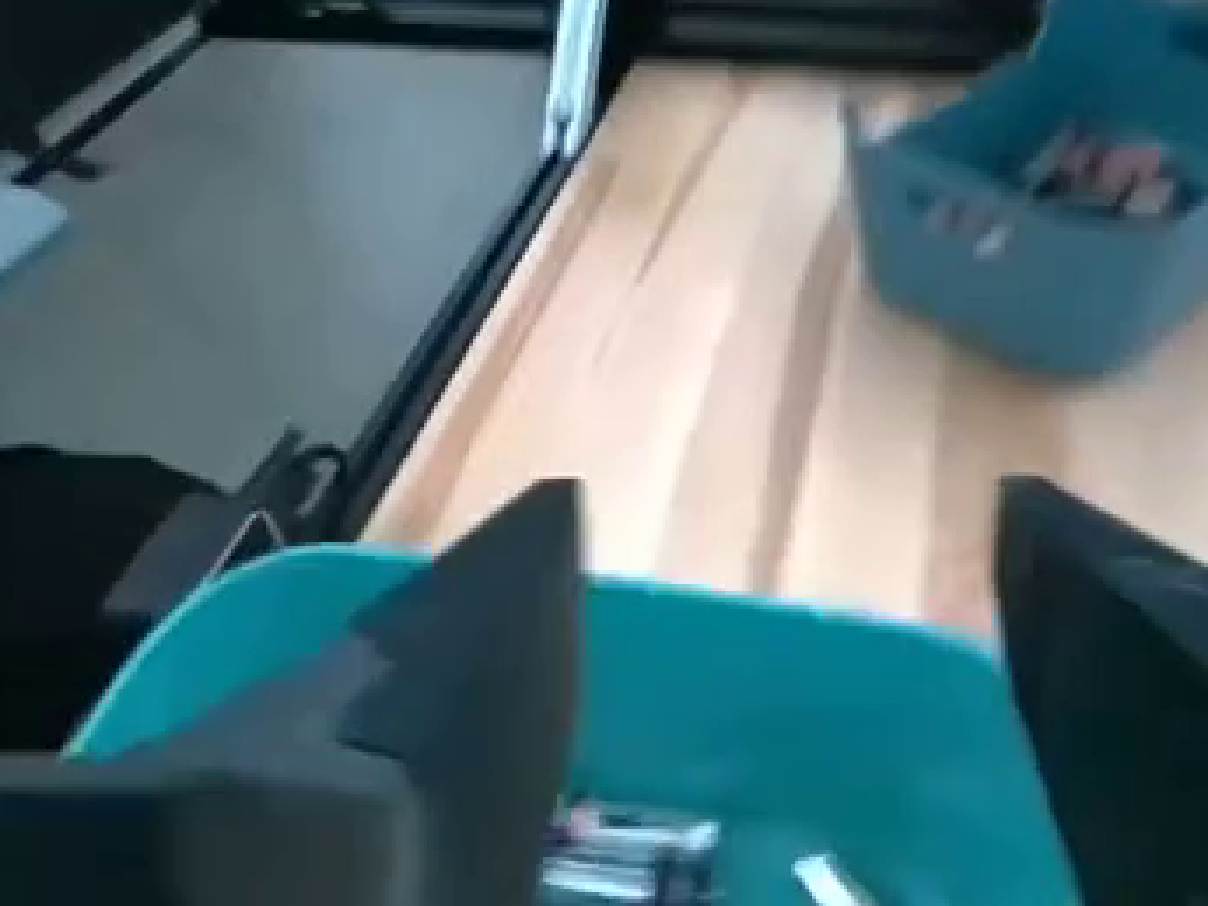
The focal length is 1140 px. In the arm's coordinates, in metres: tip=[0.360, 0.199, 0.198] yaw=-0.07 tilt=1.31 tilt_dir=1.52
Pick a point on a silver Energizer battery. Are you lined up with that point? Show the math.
Silver Energizer battery: pixel (628, 876)
Spot straight below the gripper: below the image
Gap right in the image ~ -0.036 m
Gap up in the image ~ 0.067 m
Image right, in the arm's axes = (cos(yaw), sin(yaw)) = (cos(-0.07), sin(-0.07)) = (0.998, -0.070)
Image up, in the arm's axes = (-sin(yaw), cos(yaw)) = (0.070, 0.998)
Move = gap right * image right + gap up * image up = -0.036 * (0.998, -0.070) + 0.067 * (0.070, 0.998) = (-0.031, 0.069) m
Goal = tip + move = (0.360, 0.199) + (-0.031, 0.069) = (0.329, 0.268) m
Length of the move = sqrt((-0.031)**2 + 0.069**2) = 0.076 m
Lined up (within 0.02 m)? 0.076 >= 0.02, so no
